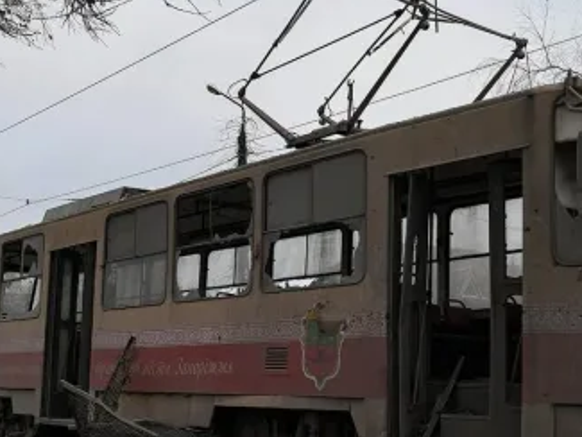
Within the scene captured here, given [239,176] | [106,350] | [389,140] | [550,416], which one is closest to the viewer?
[550,416]

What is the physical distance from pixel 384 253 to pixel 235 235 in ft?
7.06

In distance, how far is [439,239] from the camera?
899cm

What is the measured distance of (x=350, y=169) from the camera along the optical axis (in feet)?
29.6

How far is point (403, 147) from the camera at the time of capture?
8.53m

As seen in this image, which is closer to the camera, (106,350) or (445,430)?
(445,430)

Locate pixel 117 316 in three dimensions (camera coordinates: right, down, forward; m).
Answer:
(-1.99, 1.12, 12.04)

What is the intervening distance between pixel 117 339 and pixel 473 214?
195 inches

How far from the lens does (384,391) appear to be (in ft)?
27.4

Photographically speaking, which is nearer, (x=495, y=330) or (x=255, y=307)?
(x=495, y=330)

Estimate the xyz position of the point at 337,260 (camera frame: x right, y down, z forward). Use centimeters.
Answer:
(40, 36, 898)

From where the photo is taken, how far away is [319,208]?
30.3ft

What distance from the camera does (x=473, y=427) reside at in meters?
7.90

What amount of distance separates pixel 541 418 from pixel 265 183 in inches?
146

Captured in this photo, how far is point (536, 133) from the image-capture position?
754 cm

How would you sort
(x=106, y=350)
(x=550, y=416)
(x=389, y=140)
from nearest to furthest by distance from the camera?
(x=550, y=416)
(x=389, y=140)
(x=106, y=350)

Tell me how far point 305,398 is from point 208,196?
2581mm

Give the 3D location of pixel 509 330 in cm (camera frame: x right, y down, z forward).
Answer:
(170, 87, 814)

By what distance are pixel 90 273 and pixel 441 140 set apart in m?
6.28

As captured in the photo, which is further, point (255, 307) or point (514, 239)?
point (255, 307)

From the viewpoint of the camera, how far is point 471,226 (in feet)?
29.0

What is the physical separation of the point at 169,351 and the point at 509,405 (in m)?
4.33

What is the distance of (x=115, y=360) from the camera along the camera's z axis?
12.0 meters
